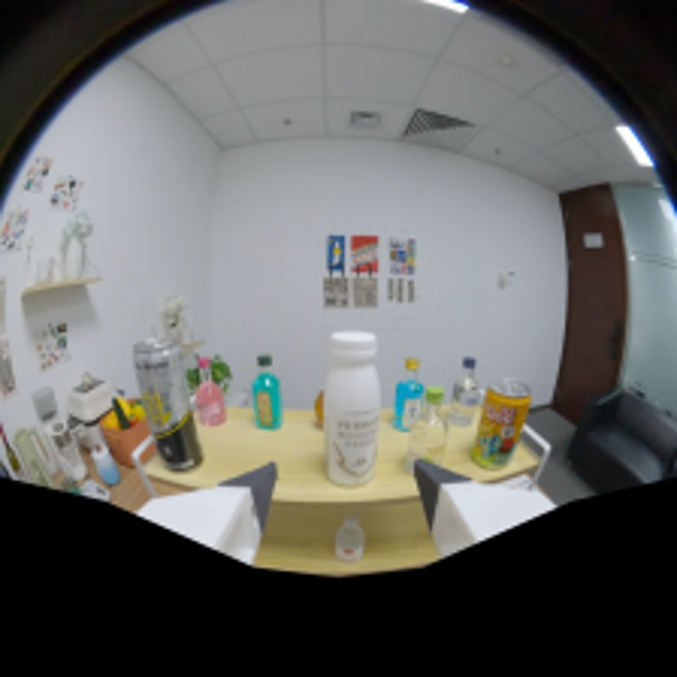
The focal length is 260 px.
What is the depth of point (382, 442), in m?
0.314
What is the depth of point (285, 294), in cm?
200.5
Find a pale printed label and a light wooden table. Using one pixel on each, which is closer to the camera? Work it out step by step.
Pale printed label: pixel (355, 442), depth ≈ 22.2 cm
Light wooden table: pixel (288, 460), depth ≈ 27.4 cm
Comparison: 22.2 < 27.4
Closer to the camera: pale printed label
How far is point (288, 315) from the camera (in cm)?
203.7
